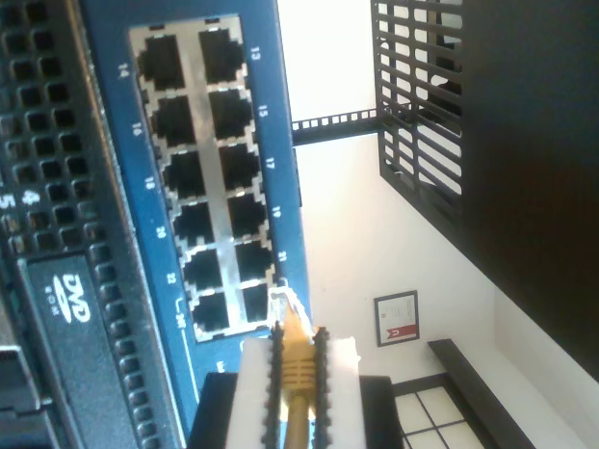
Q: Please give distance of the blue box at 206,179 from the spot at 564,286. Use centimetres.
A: 23.5 centimetres
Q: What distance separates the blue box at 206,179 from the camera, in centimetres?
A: 15.0 centimetres
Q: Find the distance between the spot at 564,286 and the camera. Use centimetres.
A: 31.2 centimetres
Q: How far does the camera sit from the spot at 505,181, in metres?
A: 0.354 metres
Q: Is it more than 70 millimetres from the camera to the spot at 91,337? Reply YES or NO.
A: YES
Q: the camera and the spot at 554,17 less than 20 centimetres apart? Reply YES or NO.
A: NO
